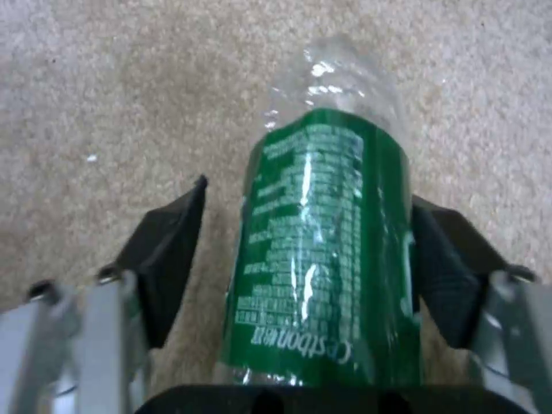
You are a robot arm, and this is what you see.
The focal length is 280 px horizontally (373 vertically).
the spot at pixel 279,371 depth value:
81 millimetres
distance from camera to the spot at pixel 497,317:
77 millimetres
depth at the spot at pixel 489,258:
84 millimetres
true distance the spot at pixel 497,317 to the spot at pixel 279,371:
62 millimetres
the spot at pixel 153,280 to the spot at pixel 294,357 straight line:
44 millimetres
camera depth of the spot at pixel 294,357:
81 millimetres
distance camera to the spot at pixel 462,299:
85 millimetres
distance camera to the spot at pixel 153,280:
81 millimetres
